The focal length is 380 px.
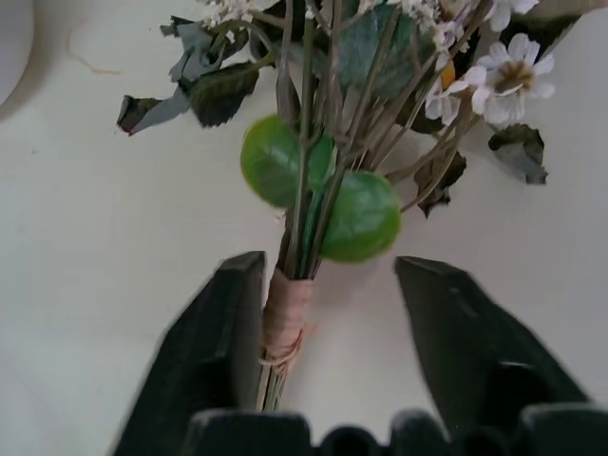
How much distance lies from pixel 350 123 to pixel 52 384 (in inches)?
5.89

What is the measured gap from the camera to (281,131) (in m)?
0.110

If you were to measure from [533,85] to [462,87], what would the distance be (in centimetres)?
2.6

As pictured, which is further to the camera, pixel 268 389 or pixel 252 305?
pixel 268 389

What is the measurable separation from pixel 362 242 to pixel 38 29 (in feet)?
0.535

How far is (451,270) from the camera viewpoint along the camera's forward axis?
0.092 meters

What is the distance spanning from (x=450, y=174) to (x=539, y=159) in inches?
1.13

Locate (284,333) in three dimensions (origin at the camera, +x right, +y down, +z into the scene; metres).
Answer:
(-0.004, 0.033, 0.115)

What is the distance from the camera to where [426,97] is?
0.384 feet

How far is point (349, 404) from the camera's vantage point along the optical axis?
13.3cm

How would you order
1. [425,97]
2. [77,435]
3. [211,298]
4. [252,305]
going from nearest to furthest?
[211,298]
[252,305]
[425,97]
[77,435]

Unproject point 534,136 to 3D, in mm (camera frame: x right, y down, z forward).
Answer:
(79, -31, 125)

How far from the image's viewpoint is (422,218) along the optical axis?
137 millimetres

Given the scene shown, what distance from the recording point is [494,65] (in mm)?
115

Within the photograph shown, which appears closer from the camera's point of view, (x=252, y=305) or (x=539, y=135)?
(x=252, y=305)

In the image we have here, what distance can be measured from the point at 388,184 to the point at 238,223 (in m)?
0.058

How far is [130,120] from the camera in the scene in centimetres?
13.0

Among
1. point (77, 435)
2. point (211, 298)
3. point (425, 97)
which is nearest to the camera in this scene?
point (211, 298)

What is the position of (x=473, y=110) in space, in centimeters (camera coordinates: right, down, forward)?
(5.6, -3.8, 11.9)

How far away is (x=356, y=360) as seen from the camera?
0.132m

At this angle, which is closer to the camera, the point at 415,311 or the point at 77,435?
the point at 415,311

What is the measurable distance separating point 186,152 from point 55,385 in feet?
0.345

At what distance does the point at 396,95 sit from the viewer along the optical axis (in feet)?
0.359
